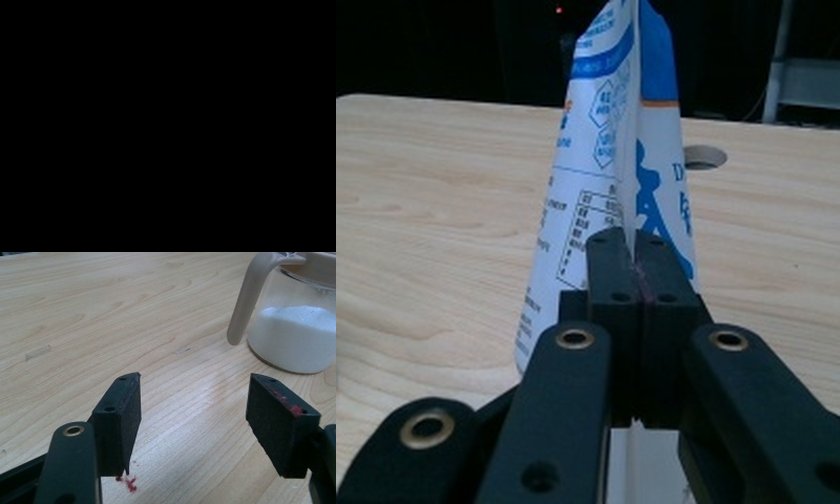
So how far is point (314,280) from the jar at (311,315)?
Answer: About 4.2cm.
How far do you reckon point (289,454) is from point (285,423)?
Answer: About 1.0cm.
I'm wondering how far point (304,450) is from point (26,469).
Answer: About 8.5cm.
Checking: how far is point (285,423) from my camera right now?
Answer: About 7.6cm.
